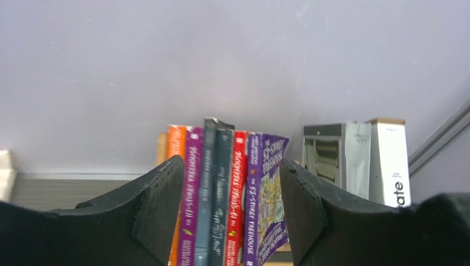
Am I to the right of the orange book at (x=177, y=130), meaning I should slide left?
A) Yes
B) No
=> A
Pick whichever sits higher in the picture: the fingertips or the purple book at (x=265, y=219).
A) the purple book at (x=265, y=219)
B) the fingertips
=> B
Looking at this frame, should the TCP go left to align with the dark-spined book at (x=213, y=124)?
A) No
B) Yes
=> B
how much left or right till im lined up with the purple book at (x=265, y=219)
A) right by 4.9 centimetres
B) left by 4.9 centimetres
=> A
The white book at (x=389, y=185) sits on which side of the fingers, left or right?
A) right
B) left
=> A
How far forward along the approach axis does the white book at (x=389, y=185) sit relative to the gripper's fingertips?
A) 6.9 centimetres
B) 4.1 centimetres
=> A
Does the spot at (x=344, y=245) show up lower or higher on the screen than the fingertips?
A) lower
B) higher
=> A
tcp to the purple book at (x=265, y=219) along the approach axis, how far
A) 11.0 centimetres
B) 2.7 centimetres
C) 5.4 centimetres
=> C
